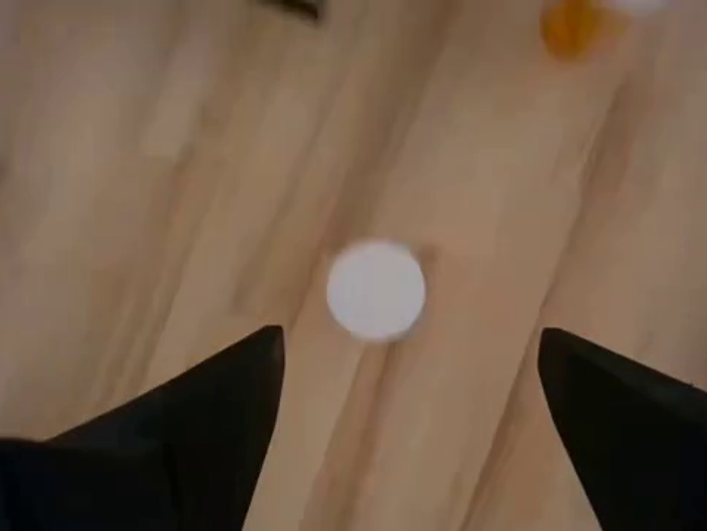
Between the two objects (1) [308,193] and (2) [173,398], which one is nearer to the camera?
(2) [173,398]

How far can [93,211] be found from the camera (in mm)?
274

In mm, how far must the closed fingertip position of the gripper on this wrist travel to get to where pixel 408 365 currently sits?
178

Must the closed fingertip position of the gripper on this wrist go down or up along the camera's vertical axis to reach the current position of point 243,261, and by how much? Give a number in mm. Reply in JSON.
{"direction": "up", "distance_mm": 22}

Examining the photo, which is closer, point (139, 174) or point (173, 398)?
point (173, 398)

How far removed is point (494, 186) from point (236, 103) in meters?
0.157

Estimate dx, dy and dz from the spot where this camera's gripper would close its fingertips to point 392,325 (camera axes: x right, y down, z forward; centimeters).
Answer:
(0.2, 0.6, 10.4)

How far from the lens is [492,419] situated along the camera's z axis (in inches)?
11.17

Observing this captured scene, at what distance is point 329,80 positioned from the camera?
0.278 metres

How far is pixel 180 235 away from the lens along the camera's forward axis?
276mm

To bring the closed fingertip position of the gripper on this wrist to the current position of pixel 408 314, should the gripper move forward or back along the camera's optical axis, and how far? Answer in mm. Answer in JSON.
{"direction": "forward", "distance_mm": 104}

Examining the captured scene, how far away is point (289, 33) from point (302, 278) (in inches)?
5.56

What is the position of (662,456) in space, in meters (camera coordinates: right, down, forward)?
(0.046, 0.028, 0.068)

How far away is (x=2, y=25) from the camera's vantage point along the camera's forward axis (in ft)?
0.892

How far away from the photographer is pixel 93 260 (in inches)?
10.80

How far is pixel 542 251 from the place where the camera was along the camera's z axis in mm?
283

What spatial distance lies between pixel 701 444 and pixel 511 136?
0.248 meters

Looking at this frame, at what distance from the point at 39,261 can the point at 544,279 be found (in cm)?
29.2

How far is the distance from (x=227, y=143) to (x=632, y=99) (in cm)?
24.6

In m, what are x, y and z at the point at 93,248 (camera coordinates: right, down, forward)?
(-0.146, -0.009, 0.274)

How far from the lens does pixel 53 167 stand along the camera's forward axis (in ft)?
0.896

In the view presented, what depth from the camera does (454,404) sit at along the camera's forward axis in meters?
0.283

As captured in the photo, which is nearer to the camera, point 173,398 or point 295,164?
point 173,398

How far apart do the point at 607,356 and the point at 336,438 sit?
0.718ft

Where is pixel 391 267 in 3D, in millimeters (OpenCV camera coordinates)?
(17, 1, 214)
